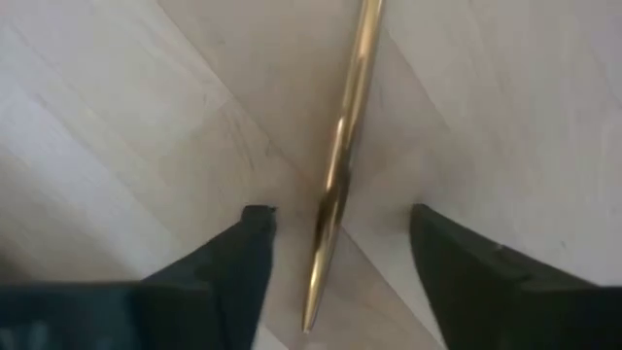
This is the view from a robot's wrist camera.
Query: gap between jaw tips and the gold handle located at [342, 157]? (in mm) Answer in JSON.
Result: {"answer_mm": 32}
